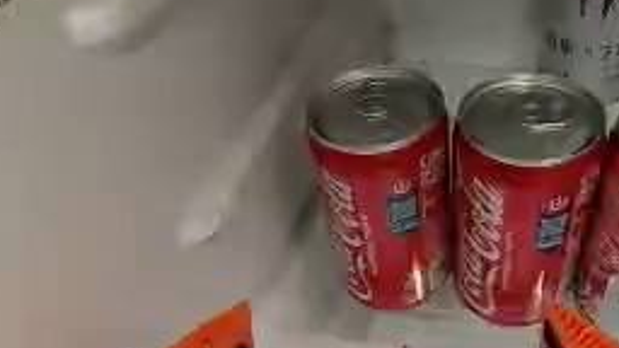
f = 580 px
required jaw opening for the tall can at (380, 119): 50 mm
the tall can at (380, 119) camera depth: 221 mm
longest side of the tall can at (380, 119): 111 mm
